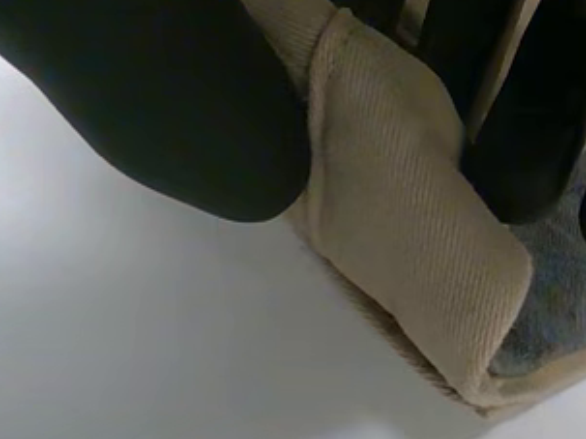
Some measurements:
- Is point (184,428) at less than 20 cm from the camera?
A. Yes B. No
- A
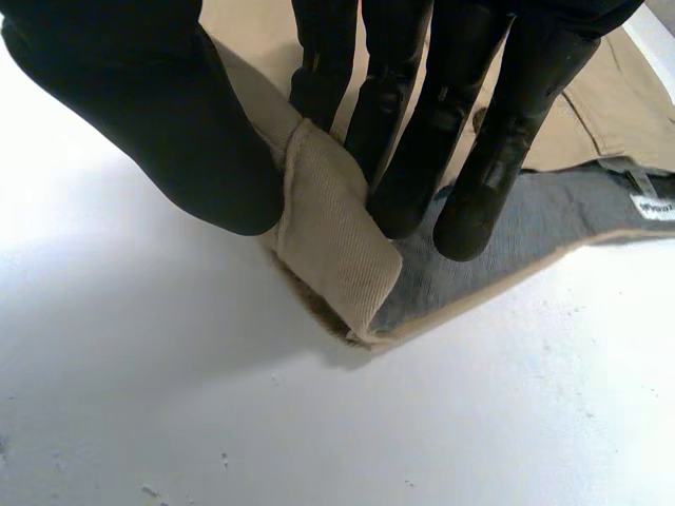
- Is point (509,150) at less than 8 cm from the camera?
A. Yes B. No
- B
